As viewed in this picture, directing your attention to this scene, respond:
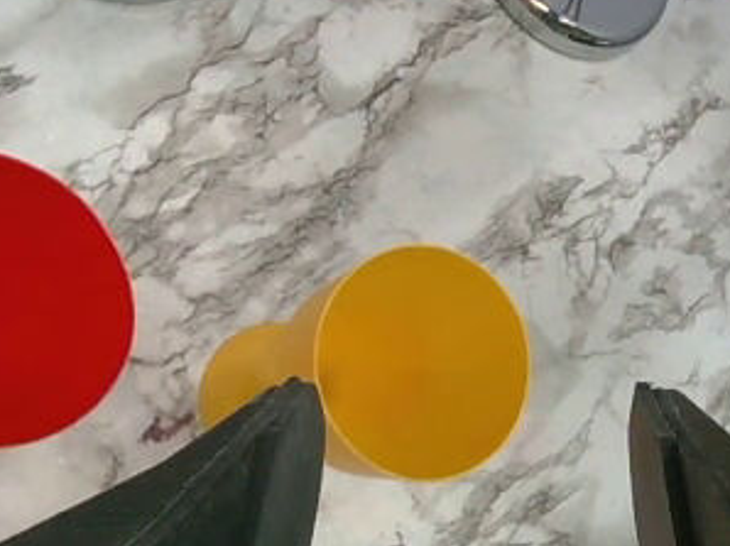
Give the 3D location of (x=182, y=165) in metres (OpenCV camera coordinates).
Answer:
(-0.086, -0.052, 0.486)

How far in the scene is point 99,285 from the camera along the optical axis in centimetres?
30.7

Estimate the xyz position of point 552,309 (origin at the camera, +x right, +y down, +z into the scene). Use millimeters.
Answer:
(111, 22, 558)

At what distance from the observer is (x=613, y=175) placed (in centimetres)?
59.5

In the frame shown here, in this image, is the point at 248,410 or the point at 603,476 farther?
the point at 603,476

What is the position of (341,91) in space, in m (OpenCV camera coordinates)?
(-0.011, -0.097, 0.527)

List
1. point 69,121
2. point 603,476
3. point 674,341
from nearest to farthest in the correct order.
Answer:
point 69,121
point 603,476
point 674,341

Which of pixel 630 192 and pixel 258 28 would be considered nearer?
pixel 258 28

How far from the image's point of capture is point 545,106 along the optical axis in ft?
1.908

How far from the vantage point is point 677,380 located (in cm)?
58.7

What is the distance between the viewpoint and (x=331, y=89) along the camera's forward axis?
1.721 feet

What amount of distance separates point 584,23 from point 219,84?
231 mm

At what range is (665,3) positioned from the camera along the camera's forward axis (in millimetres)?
615

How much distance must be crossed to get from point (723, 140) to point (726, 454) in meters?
0.584

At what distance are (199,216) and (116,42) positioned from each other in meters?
0.091

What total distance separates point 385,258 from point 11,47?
0.752 ft

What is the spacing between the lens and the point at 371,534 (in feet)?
1.606

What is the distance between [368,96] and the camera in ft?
1.749

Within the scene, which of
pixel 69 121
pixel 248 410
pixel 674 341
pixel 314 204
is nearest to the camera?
pixel 248 410

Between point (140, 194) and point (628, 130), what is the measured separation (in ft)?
1.013

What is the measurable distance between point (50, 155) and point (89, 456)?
0.137 m

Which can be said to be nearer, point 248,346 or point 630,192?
point 248,346

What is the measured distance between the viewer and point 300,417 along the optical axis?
14.0 centimetres
